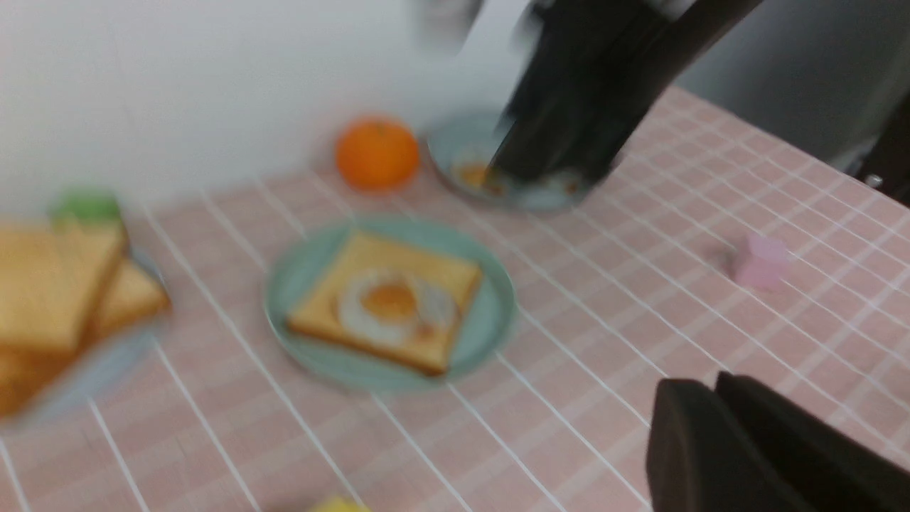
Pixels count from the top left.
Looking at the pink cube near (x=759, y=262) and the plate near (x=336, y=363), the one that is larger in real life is the plate.
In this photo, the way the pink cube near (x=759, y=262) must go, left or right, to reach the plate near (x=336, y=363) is left.
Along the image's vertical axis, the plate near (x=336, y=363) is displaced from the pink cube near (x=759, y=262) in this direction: down.
